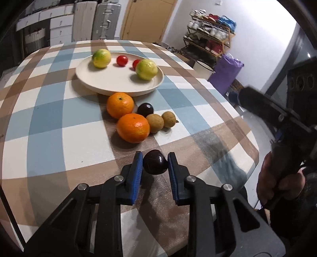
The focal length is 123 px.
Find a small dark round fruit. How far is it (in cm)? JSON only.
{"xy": [155, 165], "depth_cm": 11.6}
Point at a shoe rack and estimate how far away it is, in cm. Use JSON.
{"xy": [209, 37], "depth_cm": 116.1}
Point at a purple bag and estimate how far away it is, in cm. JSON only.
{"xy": [225, 73], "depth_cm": 113.3}
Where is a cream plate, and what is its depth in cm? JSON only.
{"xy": [119, 83], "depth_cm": 23.5}
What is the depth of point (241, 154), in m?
0.22
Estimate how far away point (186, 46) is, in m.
1.65
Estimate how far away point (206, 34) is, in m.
1.16
